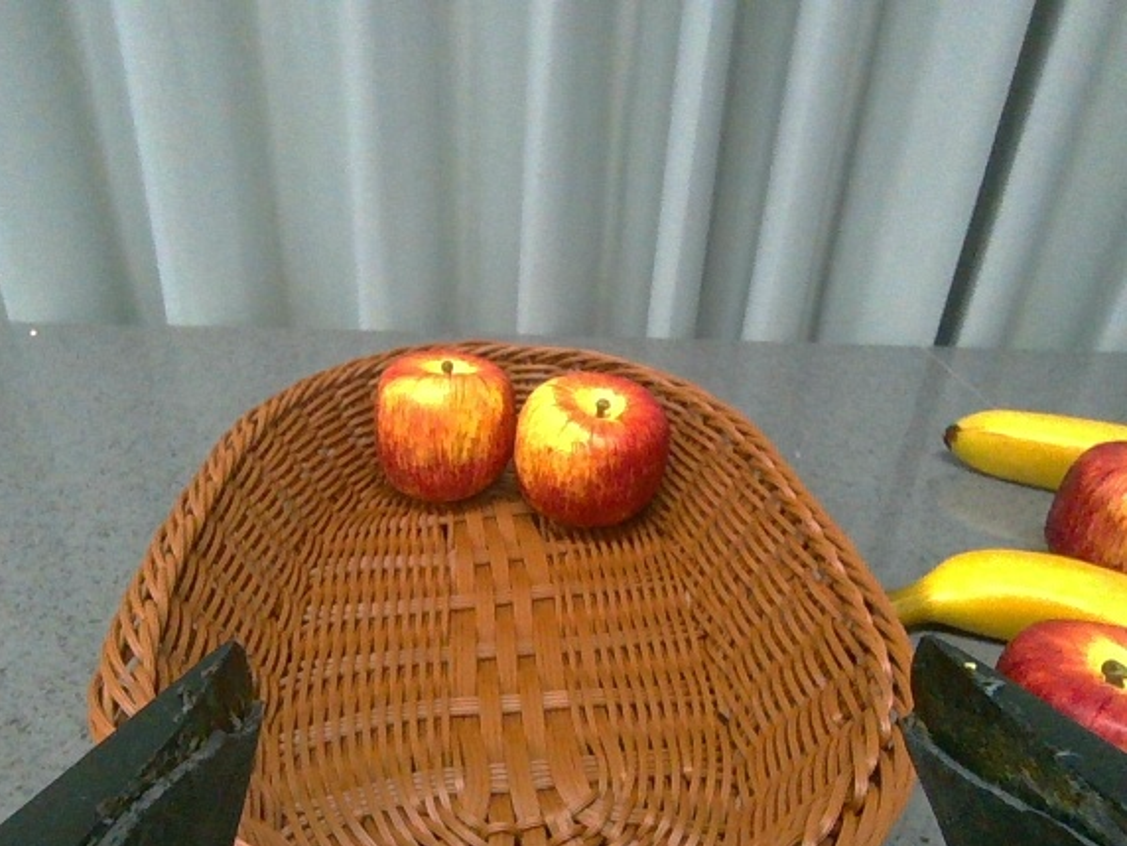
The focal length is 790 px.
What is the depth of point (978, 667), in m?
0.090
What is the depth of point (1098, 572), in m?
0.316
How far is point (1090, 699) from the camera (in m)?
0.227
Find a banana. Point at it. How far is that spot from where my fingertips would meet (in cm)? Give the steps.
Where the fingertips would meet: pixel (564, 650), depth ≈ 10.2 cm
Banana: pixel (1029, 448), depth ≈ 43.5 cm
Ahead = object depth - fingertip depth = 43.5 - 10.2 = 33.3 cm
Right of the fingertips ≈ 28.9 cm
Down from the fingertips ≈ -4.1 cm
Distance = sqrt(ahead^2 + right^2 + down^2) = sqrt(33.3^2 + 28.9^2 + (-4.1)^2) = 44.3 cm
